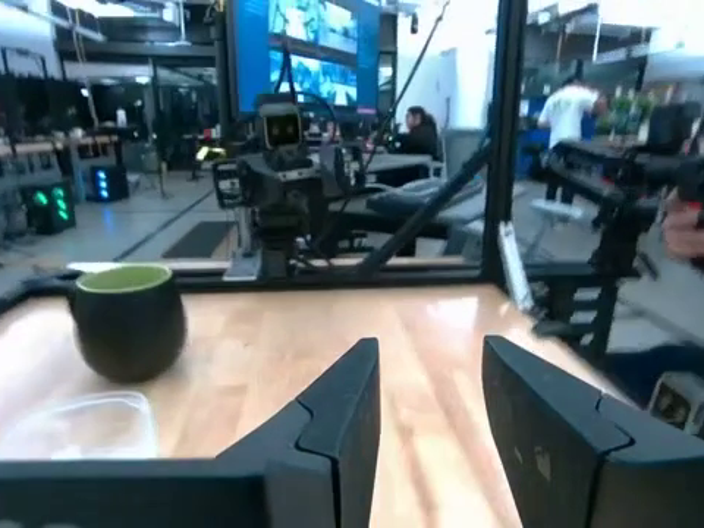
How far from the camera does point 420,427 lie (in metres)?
0.42

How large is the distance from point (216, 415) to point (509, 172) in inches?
21.89

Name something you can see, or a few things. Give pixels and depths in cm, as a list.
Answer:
- dark green mug (128, 321): 46.6 cm
- rounded-square tub (74, 430): 42.4 cm

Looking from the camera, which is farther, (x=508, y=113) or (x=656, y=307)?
(x=656, y=307)

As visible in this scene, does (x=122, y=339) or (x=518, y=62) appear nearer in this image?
(x=122, y=339)

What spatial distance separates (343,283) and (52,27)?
531.4 cm

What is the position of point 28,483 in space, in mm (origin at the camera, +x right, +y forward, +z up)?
(-24, 37, -16)

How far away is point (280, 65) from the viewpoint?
1282mm

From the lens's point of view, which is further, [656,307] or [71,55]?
[71,55]

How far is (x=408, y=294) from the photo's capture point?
0.76 metres

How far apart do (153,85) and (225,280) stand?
4988 millimetres

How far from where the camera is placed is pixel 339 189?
1.921ft

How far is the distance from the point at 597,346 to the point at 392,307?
1.359ft

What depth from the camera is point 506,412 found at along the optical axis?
8.7 centimetres

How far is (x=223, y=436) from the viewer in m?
0.41

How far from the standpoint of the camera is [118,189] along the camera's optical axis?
5.18m

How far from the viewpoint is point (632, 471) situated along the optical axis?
0.05 meters

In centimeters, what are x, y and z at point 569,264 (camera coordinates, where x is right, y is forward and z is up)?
(40.0, 84.4, -0.1)
